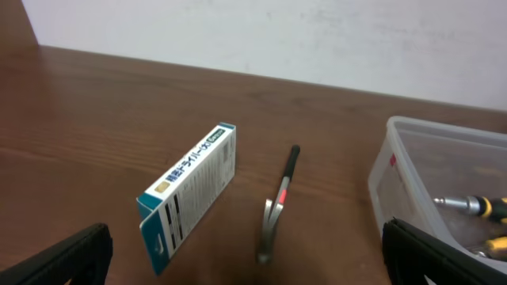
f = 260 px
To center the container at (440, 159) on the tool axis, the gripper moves 24 cm right and 9 cm down.
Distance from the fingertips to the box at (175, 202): 14 cm.
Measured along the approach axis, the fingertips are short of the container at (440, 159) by 21 cm.
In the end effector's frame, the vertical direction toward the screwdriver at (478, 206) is down.
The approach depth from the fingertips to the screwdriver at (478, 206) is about 18 cm.
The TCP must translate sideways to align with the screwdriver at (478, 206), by 28 cm right.
